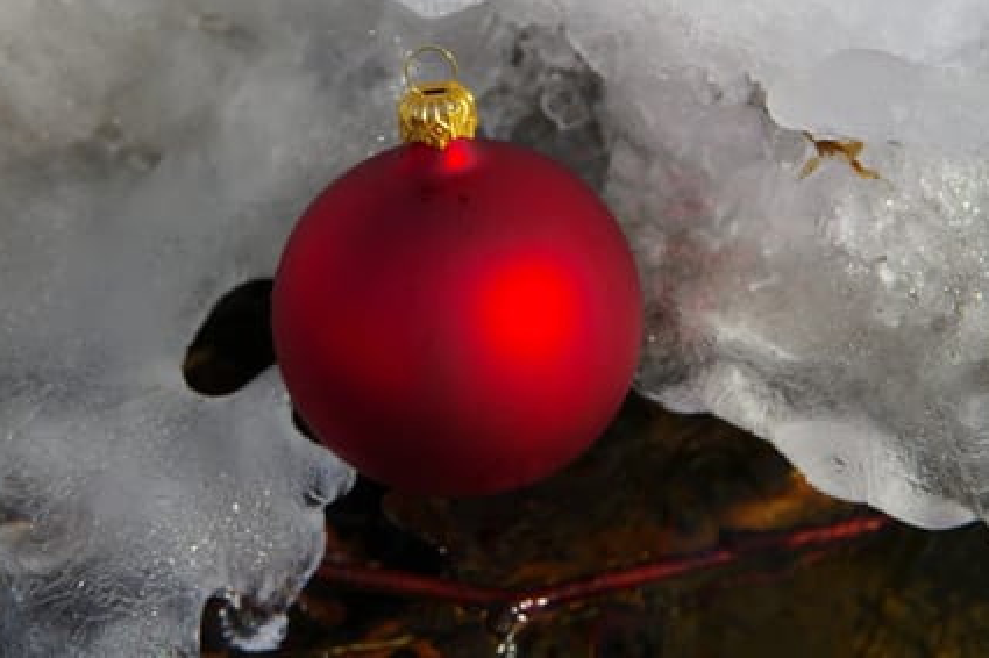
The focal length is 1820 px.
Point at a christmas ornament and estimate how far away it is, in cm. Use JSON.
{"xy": [454, 308], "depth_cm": 28.6}
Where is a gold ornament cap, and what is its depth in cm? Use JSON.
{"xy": [436, 103], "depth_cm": 29.6}
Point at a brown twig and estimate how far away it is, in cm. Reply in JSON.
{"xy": [601, 580], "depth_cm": 32.8}
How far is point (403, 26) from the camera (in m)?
0.36
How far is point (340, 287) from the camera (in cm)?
29.1
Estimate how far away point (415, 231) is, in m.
0.29
